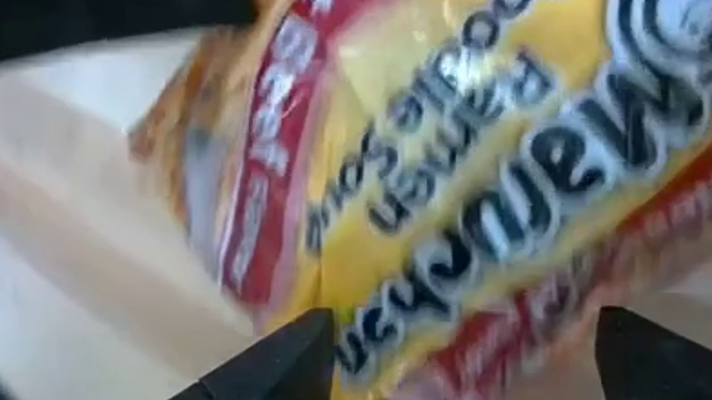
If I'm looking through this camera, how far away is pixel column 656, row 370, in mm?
It's 79 mm away.
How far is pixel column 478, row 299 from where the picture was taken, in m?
I'd estimate 0.098 m.
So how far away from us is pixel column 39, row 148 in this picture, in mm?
Looks like 298 mm.
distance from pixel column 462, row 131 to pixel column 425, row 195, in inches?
0.5 in or so.
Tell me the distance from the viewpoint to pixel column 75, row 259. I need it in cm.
I'd estimate 27.3 cm.
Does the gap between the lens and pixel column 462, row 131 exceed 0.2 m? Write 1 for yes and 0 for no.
0
